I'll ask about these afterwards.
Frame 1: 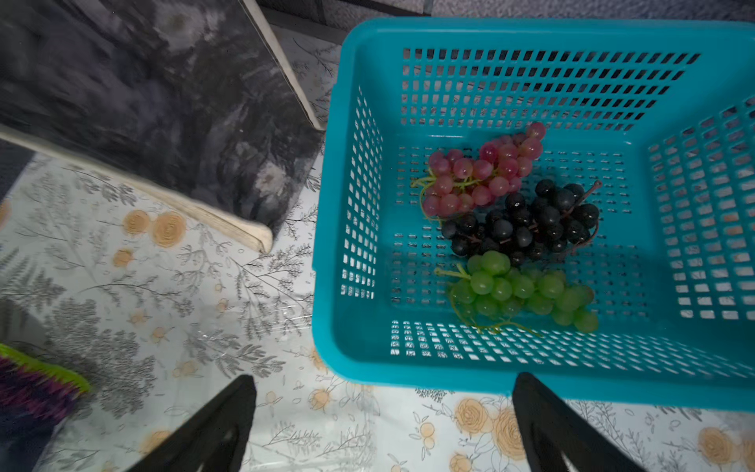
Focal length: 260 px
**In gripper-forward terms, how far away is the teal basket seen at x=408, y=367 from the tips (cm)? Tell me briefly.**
Still 5.0 centimeters.

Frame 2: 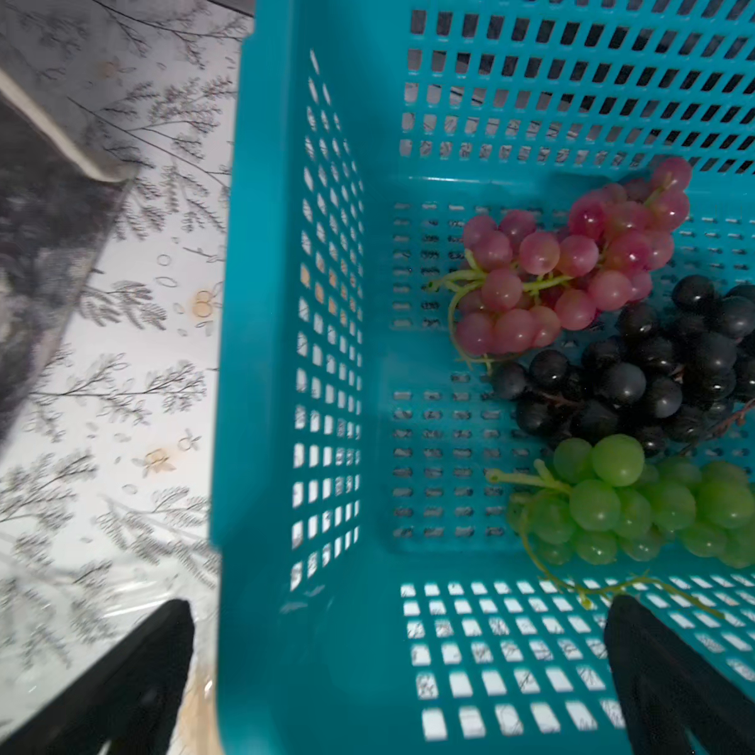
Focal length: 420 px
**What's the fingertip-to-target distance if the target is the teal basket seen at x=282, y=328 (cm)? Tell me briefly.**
7.2 centimeters.

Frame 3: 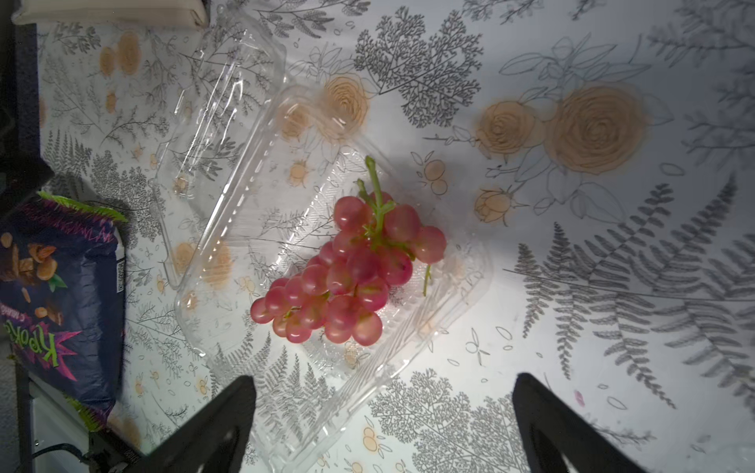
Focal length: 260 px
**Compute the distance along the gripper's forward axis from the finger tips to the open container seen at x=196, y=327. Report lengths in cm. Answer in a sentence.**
That'd be 13.1 centimeters.

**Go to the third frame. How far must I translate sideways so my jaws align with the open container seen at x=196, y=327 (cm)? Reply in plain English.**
Roughly 18.2 centimeters to the left for the open container seen at x=196, y=327.

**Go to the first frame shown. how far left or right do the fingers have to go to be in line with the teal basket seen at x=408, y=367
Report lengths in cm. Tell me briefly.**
Close to 1.6 centimeters to the right.

